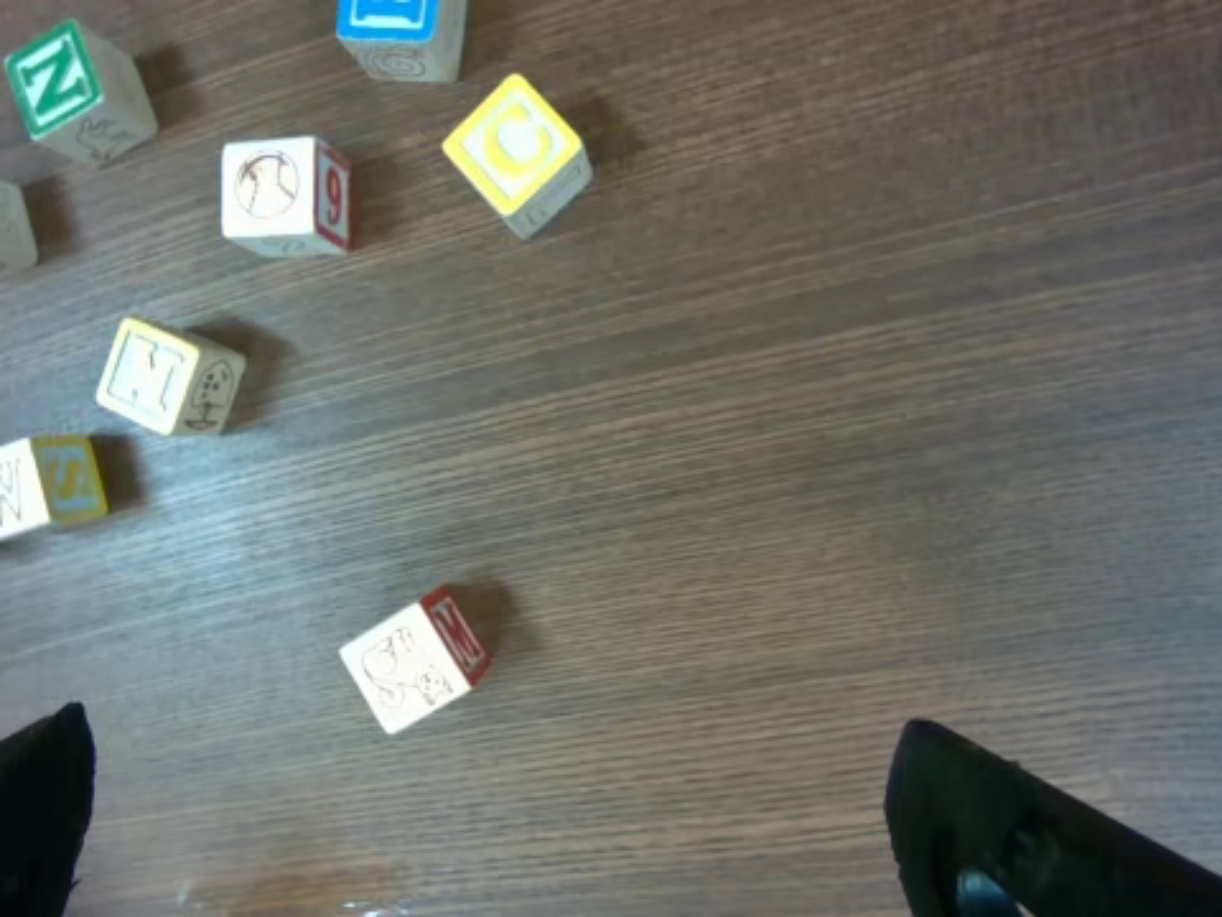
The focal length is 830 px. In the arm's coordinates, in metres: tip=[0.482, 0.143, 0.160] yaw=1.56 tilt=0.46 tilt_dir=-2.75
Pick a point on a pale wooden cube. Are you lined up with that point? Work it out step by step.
Pale wooden cube: pixel (286, 177)
Spot straight below the gripper: (596, 565)
Gap right in the image ≈ -0.090 m
Gap up in the image ≈ 0.118 m
Image right, in the arm's axes = (cos(yaw), sin(yaw)) = (cos(1.56), sin(1.56)) = (0.011, 1.000)
Image up, in the arm's axes = (-sin(yaw), cos(yaw)) = (-1.000, 0.011)
Move = gap right × image right + gap up × image up = -0.090 × (0.011, 1.000) + 0.118 × (-1.000, 0.011) = (-0.119, -0.089) m
New position = tip + move = (0.482, 0.143) + (-0.119, -0.089) = (0.363, 0.054) m
Distance to move = √((-0.119)² + (-0.089)²) = 0.149 m
Lined up (within 0.02 m)? 0.149 ≥ 0.02, so no
